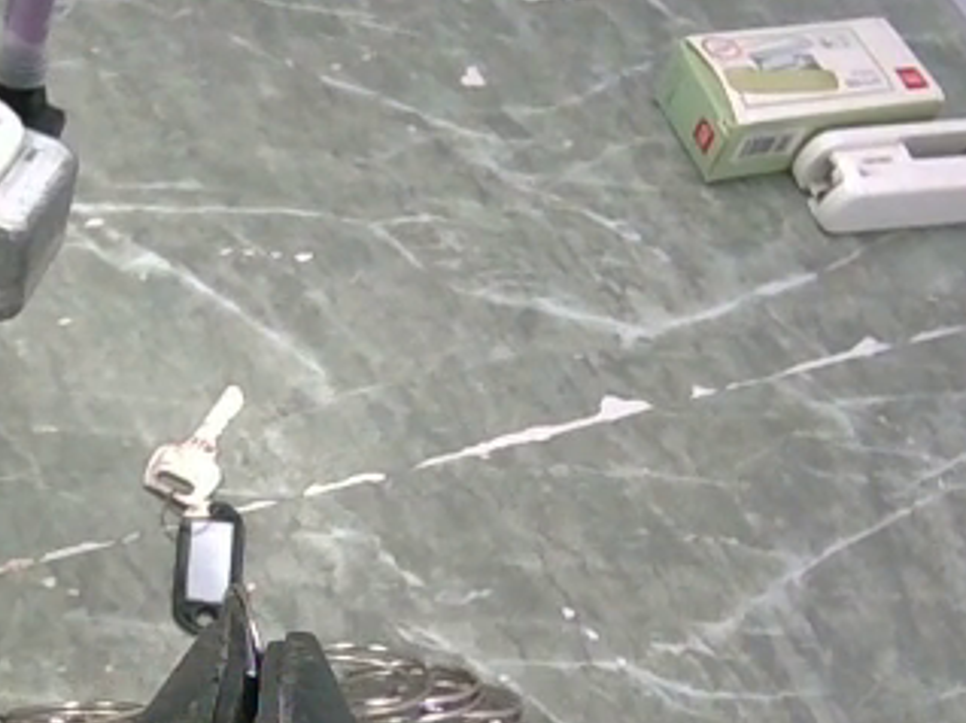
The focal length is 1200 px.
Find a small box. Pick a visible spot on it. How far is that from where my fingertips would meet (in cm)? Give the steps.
Where the fingertips would meet: at (286, 640), depth ≈ 14.9 cm
Small box: at (745, 95), depth ≈ 50.0 cm
Ahead = object depth - fingertip depth = 50.0 - 14.9 = 35.1 cm
Right of the fingertips ≈ 18.6 cm
Down from the fingertips ≈ -18.9 cm
Total distance = √(ahead² + right² + down²) = √(35.1² + 18.6² + (-18.9)²) = 44.0 cm
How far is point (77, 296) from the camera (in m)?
0.449
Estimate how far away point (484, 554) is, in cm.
42.1
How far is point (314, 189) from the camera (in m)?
0.490
